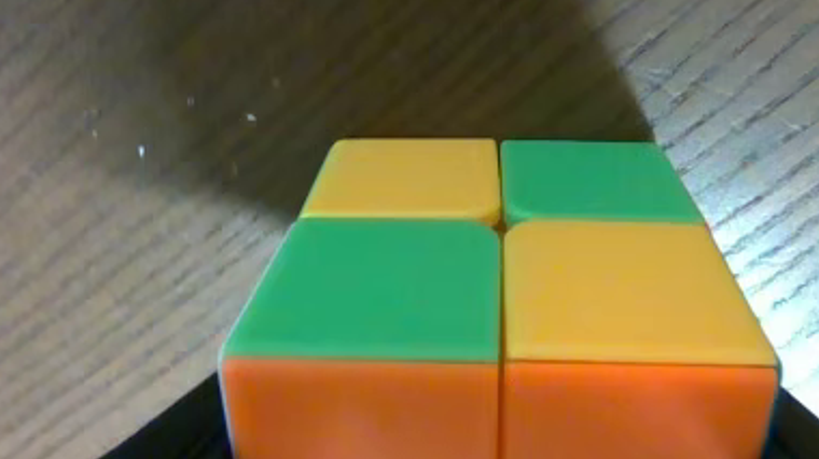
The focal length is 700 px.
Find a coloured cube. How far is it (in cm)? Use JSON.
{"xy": [391, 177], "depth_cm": 9.3}
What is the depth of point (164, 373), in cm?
12.2
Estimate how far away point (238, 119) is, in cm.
10.5
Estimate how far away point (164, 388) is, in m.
0.124
